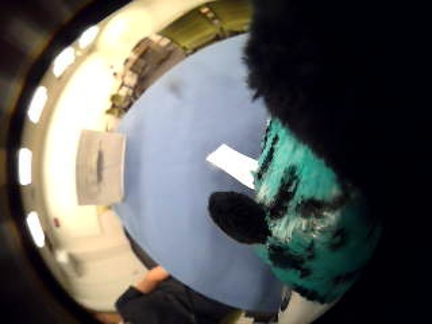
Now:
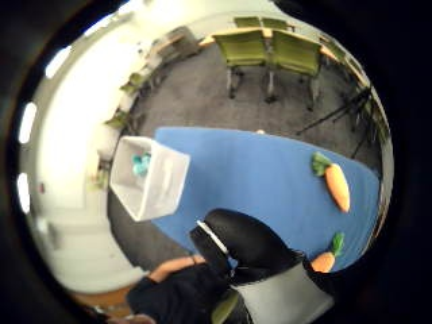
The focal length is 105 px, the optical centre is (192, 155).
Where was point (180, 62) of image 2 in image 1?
[154, 72]
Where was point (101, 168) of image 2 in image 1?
hidden
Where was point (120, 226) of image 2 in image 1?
hidden
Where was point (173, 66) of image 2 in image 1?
[149, 78]
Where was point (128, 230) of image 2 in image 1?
hidden
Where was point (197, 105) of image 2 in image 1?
hidden
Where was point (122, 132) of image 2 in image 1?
hidden
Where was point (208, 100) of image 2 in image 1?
hidden
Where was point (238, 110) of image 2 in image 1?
hidden
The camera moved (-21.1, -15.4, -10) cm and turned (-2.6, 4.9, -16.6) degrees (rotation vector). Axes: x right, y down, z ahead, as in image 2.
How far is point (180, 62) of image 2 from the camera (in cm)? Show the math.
Match in image 1: (154, 72)
Lens distortion: too large to triangulate
Depth ≈ 227.9 cm
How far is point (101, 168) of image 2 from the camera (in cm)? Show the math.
Match in image 1: hidden, so can't triangulate
Depth ≈ 166.3 cm
